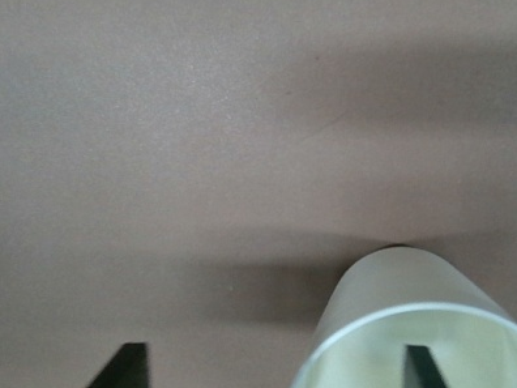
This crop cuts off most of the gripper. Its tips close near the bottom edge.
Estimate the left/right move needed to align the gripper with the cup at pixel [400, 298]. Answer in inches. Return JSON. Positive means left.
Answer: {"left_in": -1.4}
